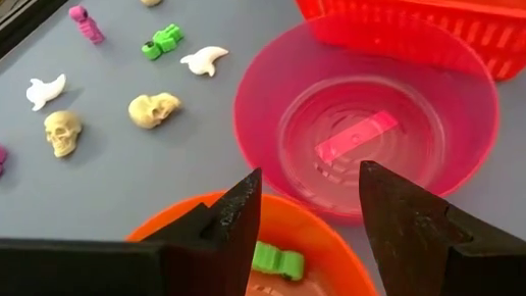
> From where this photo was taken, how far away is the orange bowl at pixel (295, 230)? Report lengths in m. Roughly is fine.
0.14
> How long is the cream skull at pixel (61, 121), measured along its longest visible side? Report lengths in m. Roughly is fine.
0.03
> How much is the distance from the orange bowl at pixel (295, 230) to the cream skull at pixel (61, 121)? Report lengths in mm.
187
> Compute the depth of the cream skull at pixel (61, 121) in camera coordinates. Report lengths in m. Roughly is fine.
0.23
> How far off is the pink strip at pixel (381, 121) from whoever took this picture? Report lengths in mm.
194
